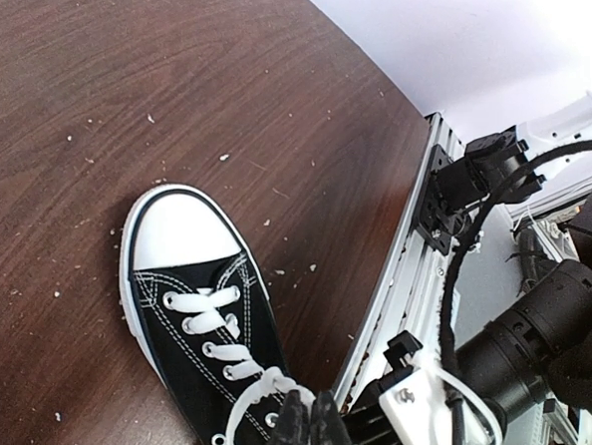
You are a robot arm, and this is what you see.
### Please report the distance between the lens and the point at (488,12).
The depth is 406 mm.

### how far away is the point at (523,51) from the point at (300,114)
Roughly 424 mm.

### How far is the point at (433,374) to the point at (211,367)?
114 mm or so.

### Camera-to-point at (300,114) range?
Looks like 344 mm.

